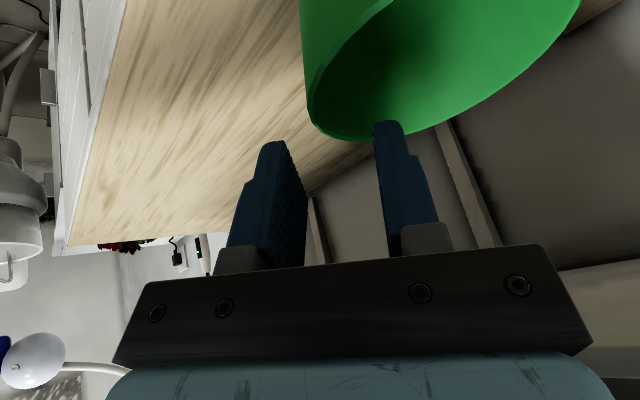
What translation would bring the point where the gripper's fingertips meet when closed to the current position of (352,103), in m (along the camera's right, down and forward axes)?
(0.013, -0.044, 0.050)

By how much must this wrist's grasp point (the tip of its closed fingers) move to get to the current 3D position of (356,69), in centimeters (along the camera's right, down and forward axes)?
(1.6, -6.7, 5.6)

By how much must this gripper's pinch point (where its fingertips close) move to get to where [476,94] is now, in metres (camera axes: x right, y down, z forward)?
(0.083, -0.046, 0.041)

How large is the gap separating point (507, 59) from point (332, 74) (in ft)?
0.301

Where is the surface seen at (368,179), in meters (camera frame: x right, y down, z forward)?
(0.076, -0.032, 0.466)

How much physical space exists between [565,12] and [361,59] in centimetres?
10.2

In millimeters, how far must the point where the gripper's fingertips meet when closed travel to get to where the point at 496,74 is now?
108

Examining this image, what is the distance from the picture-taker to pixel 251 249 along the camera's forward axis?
85mm

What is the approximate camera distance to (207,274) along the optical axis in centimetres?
69.1

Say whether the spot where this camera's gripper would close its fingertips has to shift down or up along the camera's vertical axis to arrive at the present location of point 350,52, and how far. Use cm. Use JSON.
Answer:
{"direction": "up", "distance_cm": 7.7}

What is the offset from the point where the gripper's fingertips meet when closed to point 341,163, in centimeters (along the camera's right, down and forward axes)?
(2.6, -4.1, 33.0)

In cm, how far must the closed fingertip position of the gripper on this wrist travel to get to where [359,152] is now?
31.5

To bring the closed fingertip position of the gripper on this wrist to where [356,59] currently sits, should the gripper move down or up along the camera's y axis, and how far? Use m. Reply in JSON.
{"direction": "up", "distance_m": 0.074}

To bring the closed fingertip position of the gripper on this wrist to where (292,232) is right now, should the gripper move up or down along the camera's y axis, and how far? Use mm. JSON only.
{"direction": "down", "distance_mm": 27}

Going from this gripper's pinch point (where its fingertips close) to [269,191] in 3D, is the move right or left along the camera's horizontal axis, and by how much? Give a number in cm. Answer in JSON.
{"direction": "left", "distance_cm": 2.4}

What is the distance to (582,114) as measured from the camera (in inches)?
11.14

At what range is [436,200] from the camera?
388mm

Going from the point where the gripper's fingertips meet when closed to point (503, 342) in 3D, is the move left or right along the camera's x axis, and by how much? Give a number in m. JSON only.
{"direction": "right", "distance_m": 0.024}

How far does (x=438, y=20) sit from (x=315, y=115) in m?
0.106

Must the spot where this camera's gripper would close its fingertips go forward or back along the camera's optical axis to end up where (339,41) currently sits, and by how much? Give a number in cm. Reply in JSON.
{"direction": "back", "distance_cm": 3.1}
